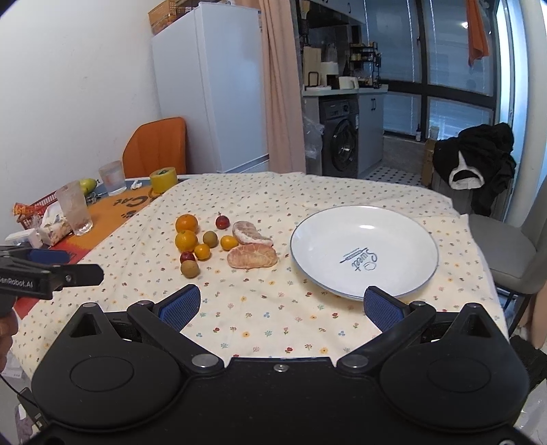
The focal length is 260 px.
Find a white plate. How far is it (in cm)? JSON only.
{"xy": [348, 249], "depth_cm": 37.3}
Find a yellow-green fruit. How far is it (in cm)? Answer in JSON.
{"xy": [88, 184], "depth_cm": 73.8}
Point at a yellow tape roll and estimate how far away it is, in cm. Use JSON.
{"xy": [164, 178], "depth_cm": 64.8}
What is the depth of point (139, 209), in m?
0.58
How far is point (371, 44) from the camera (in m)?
2.13
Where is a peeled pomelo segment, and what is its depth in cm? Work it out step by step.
Position in the image: (245, 255)
Edges: (227, 258), (276, 254)
Apparent size = sqrt((276 - 227)^2 + (258 - 254)^2) = 49 px
Real size ≈ 7.3 cm
Distance from the camera = focal length * real size / apparent size = 260 * 7.3 / 49 = 38.7 cm
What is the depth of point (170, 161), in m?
1.16
